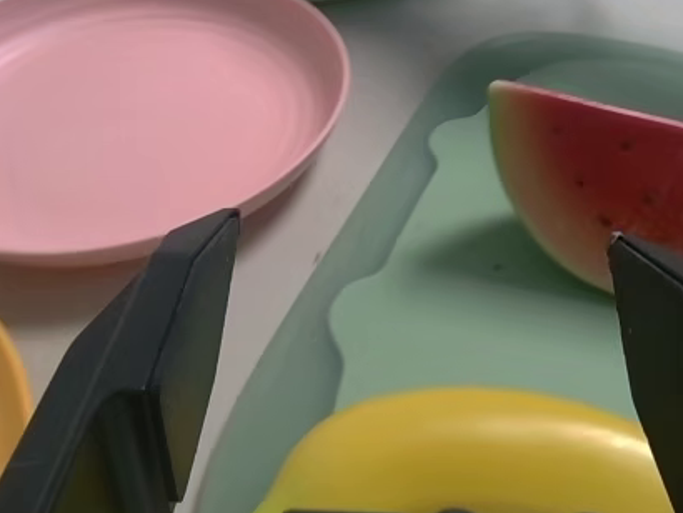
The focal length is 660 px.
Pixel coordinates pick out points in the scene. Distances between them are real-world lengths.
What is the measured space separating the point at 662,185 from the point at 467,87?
0.451 ft

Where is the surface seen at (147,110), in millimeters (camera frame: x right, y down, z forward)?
(-88, -67, 298)

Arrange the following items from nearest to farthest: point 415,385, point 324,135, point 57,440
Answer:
point 57,440 < point 415,385 < point 324,135

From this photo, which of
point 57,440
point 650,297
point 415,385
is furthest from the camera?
point 415,385

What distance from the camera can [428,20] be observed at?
0.355 metres

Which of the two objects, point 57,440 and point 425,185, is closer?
point 57,440

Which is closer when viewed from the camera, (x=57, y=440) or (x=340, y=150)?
(x=57, y=440)

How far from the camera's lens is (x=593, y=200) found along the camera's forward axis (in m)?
0.203

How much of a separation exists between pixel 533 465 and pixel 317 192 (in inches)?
5.73

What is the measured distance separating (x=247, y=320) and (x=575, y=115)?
12.6 centimetres

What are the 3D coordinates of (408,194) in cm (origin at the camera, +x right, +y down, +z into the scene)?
(2.7, -2.5, 26.4)

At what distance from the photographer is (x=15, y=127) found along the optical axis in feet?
0.957

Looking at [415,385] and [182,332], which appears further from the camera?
[415,385]

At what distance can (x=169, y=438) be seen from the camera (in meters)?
0.087

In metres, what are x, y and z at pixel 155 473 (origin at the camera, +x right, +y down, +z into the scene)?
(-0.024, 0.029, 0.090)

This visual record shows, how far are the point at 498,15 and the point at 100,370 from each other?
0.334m

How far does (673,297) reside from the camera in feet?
0.325

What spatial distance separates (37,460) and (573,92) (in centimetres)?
29.3

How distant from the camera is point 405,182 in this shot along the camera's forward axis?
0.269 meters

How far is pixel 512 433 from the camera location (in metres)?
0.160

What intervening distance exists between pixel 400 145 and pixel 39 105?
166 mm

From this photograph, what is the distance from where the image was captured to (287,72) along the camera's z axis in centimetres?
31.3

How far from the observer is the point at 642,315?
11.0 cm
